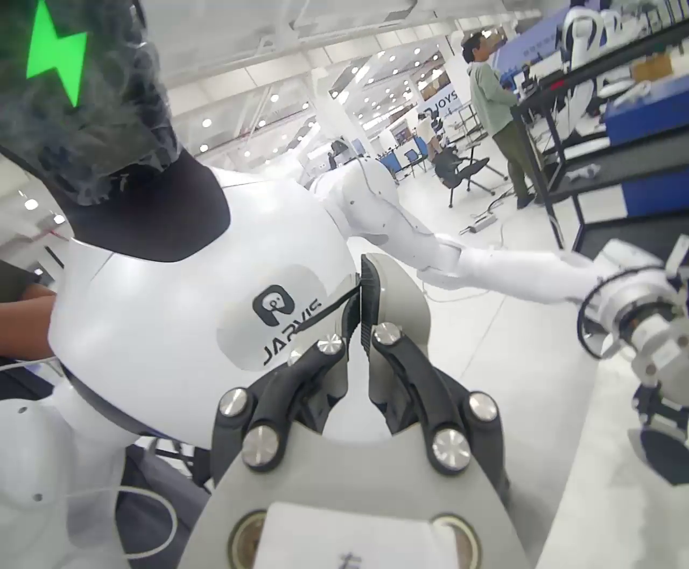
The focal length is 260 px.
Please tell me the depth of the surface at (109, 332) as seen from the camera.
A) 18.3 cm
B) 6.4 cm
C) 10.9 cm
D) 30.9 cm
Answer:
A
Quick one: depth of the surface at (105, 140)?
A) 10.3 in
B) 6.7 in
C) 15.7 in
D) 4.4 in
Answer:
B
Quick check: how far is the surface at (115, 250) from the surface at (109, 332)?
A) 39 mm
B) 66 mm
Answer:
B
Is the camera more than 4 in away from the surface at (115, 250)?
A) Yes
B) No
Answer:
A
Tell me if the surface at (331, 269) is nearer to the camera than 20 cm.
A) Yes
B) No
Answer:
B
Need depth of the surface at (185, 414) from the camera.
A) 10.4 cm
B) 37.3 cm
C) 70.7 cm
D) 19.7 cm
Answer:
D
